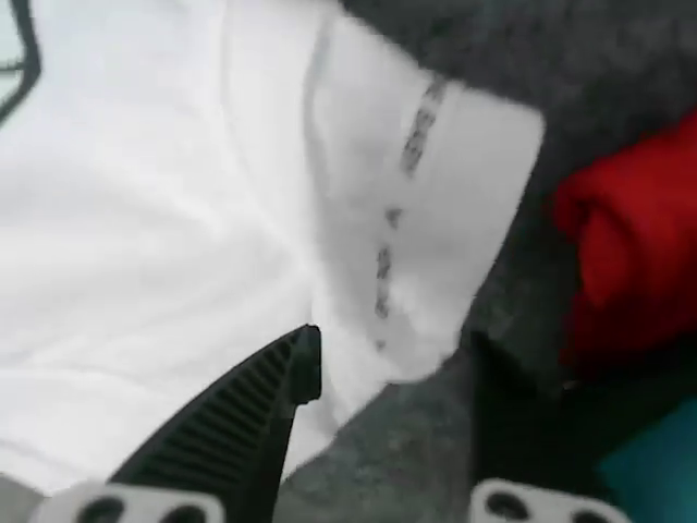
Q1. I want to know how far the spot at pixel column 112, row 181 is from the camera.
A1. 0.13m.

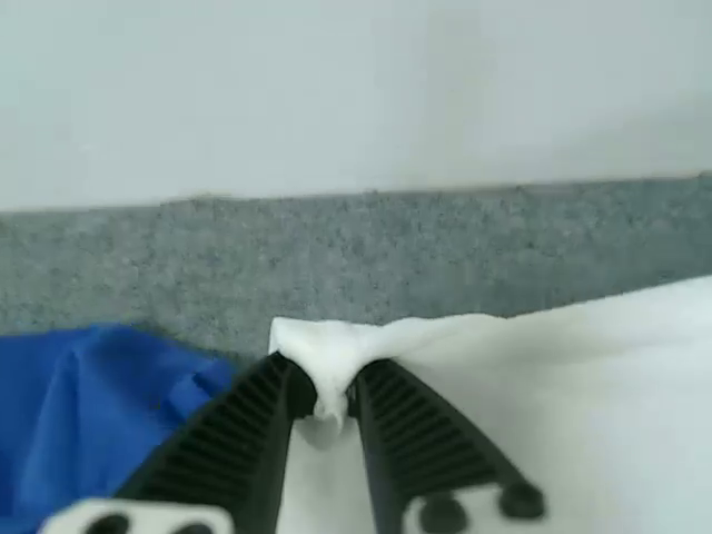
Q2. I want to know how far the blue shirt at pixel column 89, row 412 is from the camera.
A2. 0.19m.

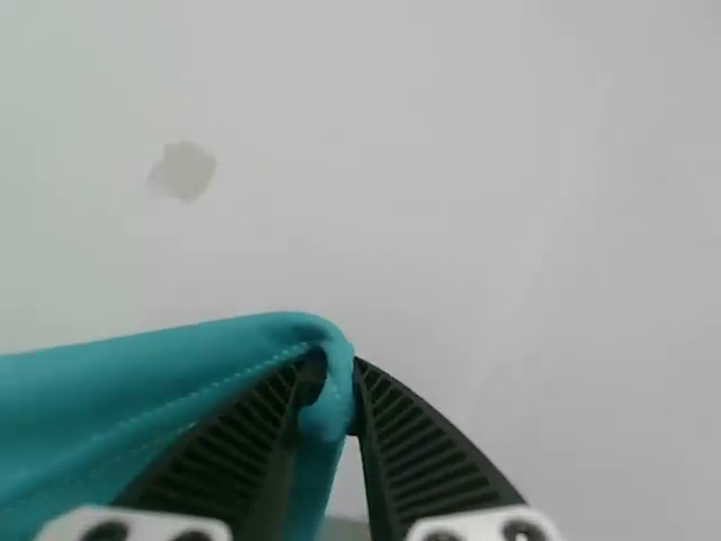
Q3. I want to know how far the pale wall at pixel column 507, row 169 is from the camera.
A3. 0.60m.

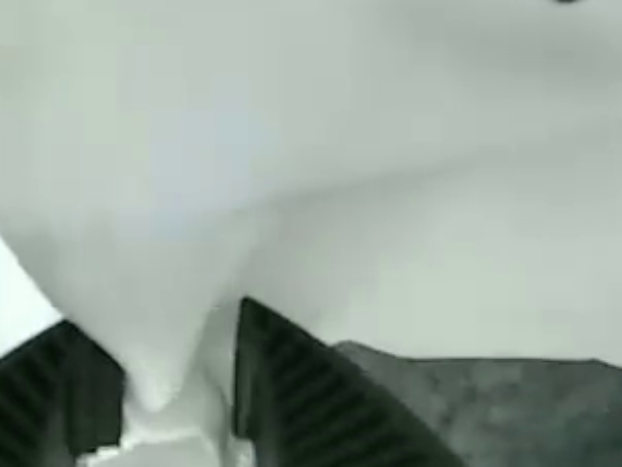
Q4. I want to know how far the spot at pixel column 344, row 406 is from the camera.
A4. 0.11m.

